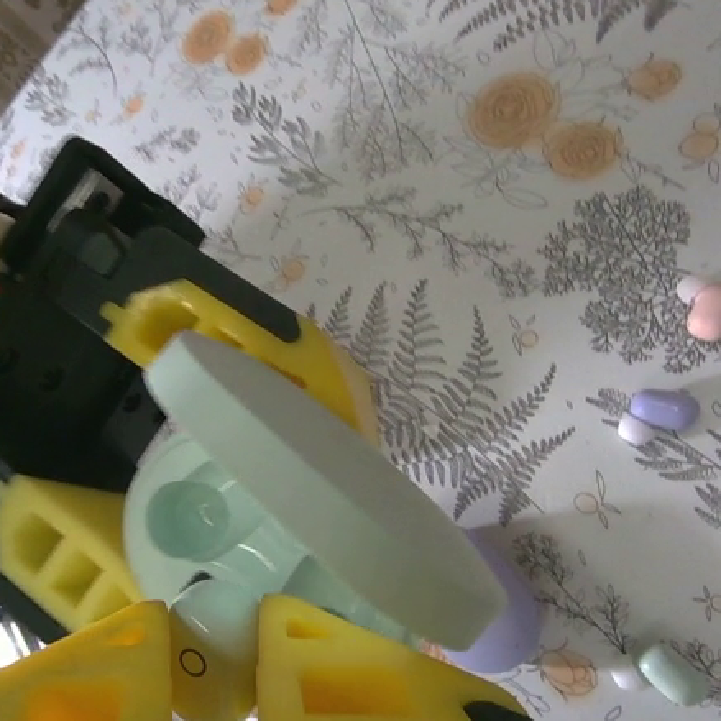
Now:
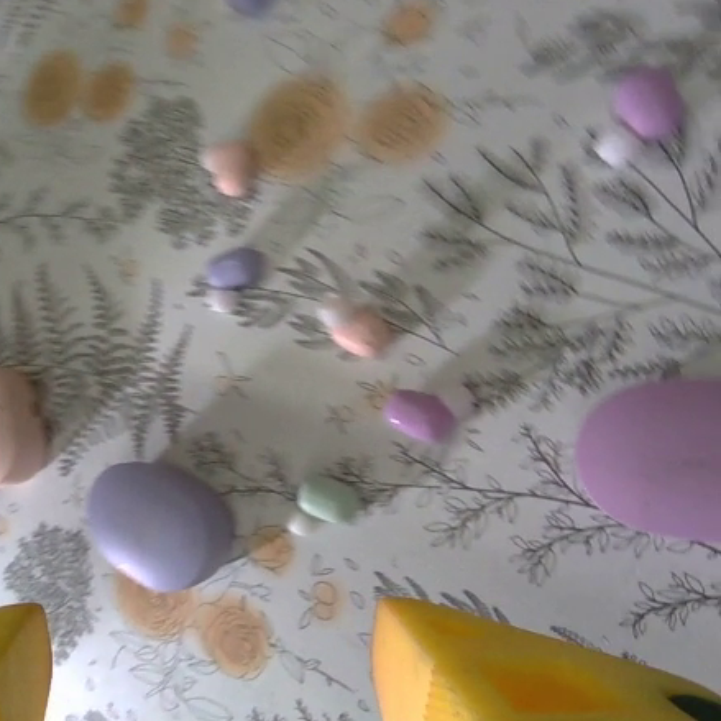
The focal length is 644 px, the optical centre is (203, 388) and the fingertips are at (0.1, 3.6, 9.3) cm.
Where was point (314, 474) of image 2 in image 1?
[656, 638]
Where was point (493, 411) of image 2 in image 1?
out of view
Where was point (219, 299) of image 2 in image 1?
[628, 426]
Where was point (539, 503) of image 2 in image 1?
out of view
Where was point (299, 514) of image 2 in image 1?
[632, 670]
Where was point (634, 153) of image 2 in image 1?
out of view
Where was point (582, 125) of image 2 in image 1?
out of view
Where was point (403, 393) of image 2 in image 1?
out of view
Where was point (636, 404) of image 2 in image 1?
out of view
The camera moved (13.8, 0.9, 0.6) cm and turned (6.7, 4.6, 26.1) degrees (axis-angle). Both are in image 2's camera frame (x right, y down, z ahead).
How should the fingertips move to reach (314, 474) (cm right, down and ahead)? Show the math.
In image 1: (656, 638)
Lens distortion: small
Corrected for the turn = (656, 638) rotated by (-6.7, -4.6, -26.1) degrees = (674, 496)
Shift in x = 674 - 314 = 360 px
Pixels from centre = 674 - 203 = 471 px
Depth = (focal length × move right - pixels from centre × move ahead) / shift = (644 × 13.8 - 471 × 0.6) / 360 = (8887.2 - 282.6) / 360 = 8604.6 / 360 = 23.9 cm
Right of the camera = (x - centre x) × depth / focal length = (314 - 203) × 23.9 / 644 = 4.1 cm
Down from the camera = (y - centre y) × depth / focal length = (474 - 388) × 23.9 / 644 = 3.2 cm
Offset = (right, down, depth) - fingertips = (4.1, 3.2, 23.9) - (0.1, 3.6, 9.3) = (4.0, -0.4, 14.6) cm
Between the fingers? no
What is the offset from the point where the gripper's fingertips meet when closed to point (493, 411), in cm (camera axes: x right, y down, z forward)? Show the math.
In image 1: out of view, so can't triangulate
Depth by eye ≈ 20.4 cm
Right of the camera = (x - centre x) × depth / focal length = (493 - 203) × 20.4 / 644 = 9.2 cm
Down from the camera = (y - centre y) × depth / focal length = (411 - 388) × 20.4 / 644 = 0.7 cm
Offset = (right, down, depth) - fingertips = (9.2, 0.7, 20.4) - (0.1, 3.6, 9.3) = (9.1, -2.9, 11.1) cm
Between the fingers? no
